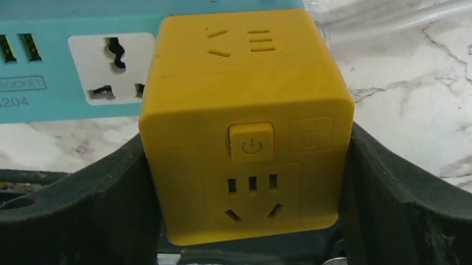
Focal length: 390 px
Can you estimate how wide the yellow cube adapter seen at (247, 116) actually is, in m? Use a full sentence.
A grasp on the yellow cube adapter seen at (247, 116) requires a jaw opening of about 0.058 m.
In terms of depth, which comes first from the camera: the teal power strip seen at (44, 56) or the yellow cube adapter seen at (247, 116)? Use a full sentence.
Between the yellow cube adapter seen at (247, 116) and the teal power strip seen at (44, 56), the nearer to the camera turns out to be the yellow cube adapter.
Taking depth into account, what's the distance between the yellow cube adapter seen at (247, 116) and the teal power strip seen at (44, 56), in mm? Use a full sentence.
The straight-line distance between the yellow cube adapter seen at (247, 116) and the teal power strip seen at (44, 56) is 100 mm.
